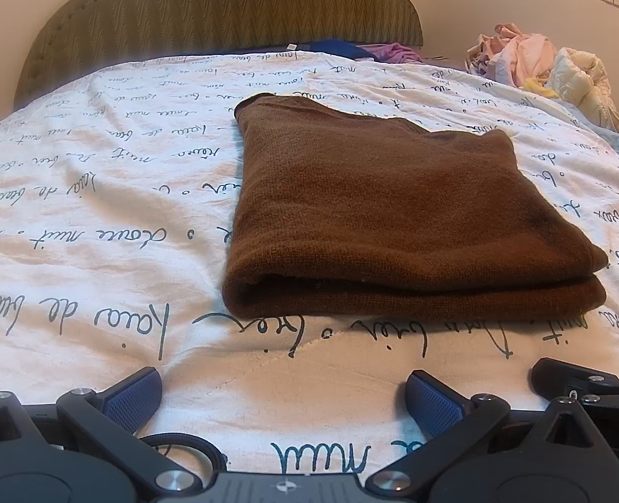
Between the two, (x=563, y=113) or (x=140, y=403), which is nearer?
(x=140, y=403)

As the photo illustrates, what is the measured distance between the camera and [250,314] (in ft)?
0.51

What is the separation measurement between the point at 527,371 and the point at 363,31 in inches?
73.64

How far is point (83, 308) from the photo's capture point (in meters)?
0.15

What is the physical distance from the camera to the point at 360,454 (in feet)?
0.39

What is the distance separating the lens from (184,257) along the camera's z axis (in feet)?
0.62

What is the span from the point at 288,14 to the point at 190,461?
1.56 m

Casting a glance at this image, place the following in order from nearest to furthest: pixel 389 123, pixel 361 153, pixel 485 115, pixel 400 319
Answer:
pixel 400 319 < pixel 361 153 < pixel 389 123 < pixel 485 115

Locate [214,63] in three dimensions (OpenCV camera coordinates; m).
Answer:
(-0.160, -0.337, 0.579)

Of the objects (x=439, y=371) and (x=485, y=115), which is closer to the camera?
(x=439, y=371)

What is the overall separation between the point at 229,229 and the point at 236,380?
0.315 ft

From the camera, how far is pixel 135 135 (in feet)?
1.14

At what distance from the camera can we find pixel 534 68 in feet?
2.62

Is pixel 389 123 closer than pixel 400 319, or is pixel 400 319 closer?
pixel 400 319

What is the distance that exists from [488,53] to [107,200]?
3.691 feet

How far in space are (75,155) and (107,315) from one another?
0.746 feet

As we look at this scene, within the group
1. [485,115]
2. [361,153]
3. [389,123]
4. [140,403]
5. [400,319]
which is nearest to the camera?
[140,403]

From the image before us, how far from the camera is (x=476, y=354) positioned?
15.6 centimetres

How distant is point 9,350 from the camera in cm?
12.9

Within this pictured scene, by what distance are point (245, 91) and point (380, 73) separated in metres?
0.27

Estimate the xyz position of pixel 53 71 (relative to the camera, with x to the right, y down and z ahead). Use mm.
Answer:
(-713, -542, 775)

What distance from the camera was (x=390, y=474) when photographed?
6.1cm

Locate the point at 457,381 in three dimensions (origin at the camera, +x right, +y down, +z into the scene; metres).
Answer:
(0.066, 0.056, 0.146)
